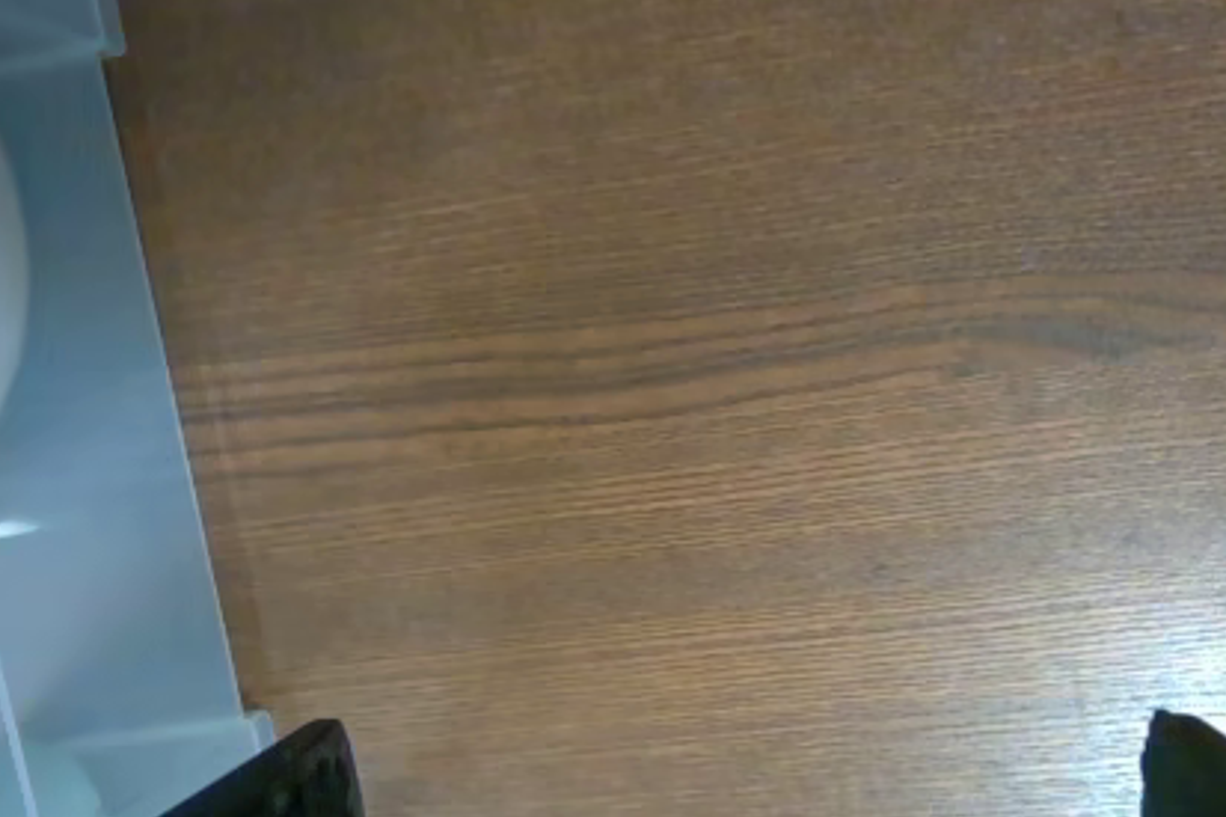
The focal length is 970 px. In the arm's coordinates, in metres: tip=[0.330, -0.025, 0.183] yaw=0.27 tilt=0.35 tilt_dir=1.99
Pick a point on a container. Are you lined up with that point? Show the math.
Container: pixel (19, 696)
Where the gripper would land: (766, 488)
Error right in the image ≈ -0.239 m
Error up in the image ≈ -0.072 m
Image right, in the arm's axes = (cos(yaw), sin(yaw)) = (cos(0.27), sin(0.27)) = (0.964, 0.267)
Image up, in the arm's axes = (-sin(yaw), cos(yaw)) = (-0.267, 0.964)
Move = error right * image right + error up * image up = -0.239 * (0.964, 0.267) + (-0.072) * (-0.267, 0.964) = (-0.211, -0.133) m
New position = tip + move = (0.330, -0.025) + (-0.211, -0.133) = (0.119, -0.158) m
Distance to move = sqrt((-0.211)^2 + (-0.133)^2) = 0.249 m
Lined up (within 0.02 m)? 0.249 >= 0.02, so no
